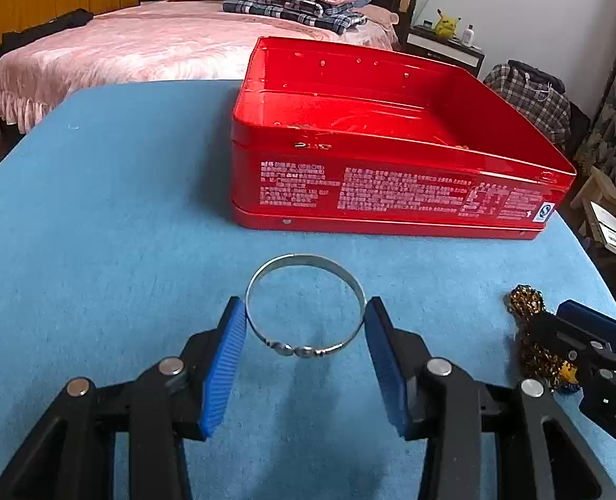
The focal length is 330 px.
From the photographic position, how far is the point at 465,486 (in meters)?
0.04

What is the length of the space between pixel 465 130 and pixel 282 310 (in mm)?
300

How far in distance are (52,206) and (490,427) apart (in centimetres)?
26.8

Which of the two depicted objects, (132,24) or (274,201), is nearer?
(274,201)

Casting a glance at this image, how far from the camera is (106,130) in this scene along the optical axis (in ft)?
0.84

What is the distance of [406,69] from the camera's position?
32.6cm

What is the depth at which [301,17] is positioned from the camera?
1.07 meters

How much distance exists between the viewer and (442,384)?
0.07 m

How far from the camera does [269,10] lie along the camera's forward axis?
1.09 meters

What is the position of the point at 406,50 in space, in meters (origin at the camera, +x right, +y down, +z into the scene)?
(0.606, -1.201, 1.645)

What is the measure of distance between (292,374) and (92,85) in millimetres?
760

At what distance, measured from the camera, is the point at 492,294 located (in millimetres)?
180

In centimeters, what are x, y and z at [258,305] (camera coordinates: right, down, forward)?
(-2.4, 2.8, 15.9)

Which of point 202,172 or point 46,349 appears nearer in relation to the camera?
point 46,349

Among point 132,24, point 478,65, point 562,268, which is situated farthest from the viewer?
point 478,65

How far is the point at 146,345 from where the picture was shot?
0.13 metres

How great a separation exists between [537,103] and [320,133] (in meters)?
2.18

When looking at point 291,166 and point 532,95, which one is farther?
point 532,95

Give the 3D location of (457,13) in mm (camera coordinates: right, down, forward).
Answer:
(1042, -1600, 1619)

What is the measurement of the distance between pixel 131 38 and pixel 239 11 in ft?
2.10

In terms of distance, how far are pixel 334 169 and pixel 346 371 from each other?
10.0cm

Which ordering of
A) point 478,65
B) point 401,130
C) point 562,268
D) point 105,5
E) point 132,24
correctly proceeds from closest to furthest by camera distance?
1. point 562,268
2. point 401,130
3. point 132,24
4. point 478,65
5. point 105,5

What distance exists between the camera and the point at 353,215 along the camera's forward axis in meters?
0.19
